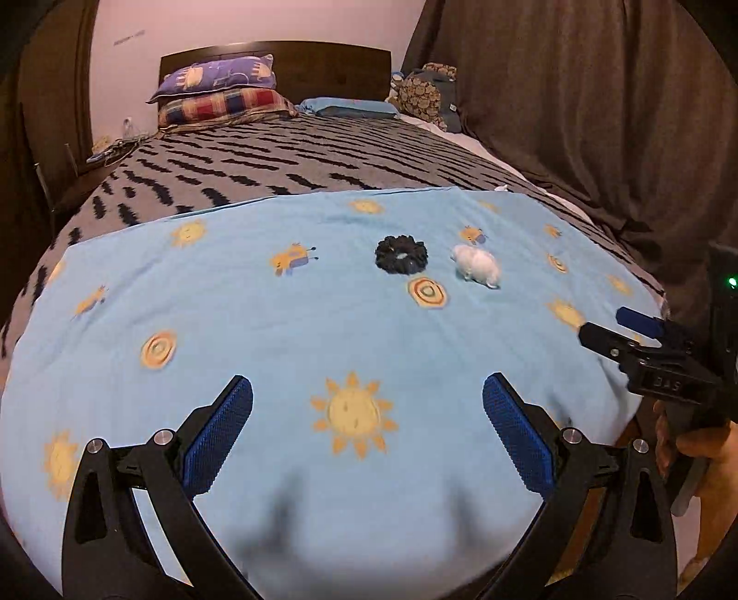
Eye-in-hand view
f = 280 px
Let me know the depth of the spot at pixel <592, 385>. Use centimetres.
22.7
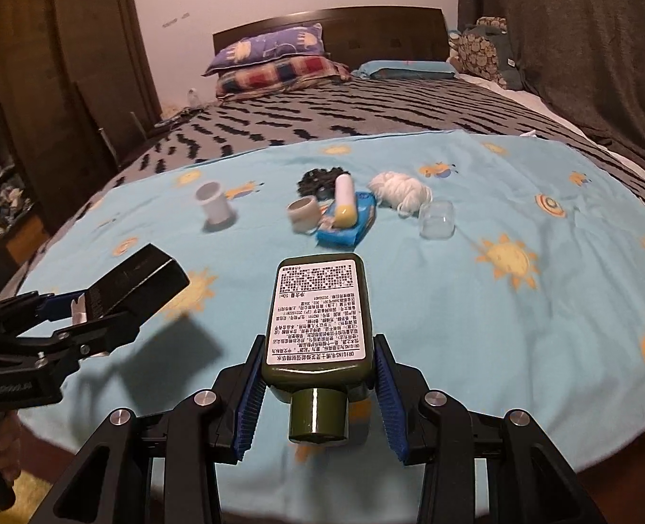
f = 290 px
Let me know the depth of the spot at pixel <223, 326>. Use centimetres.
21.9
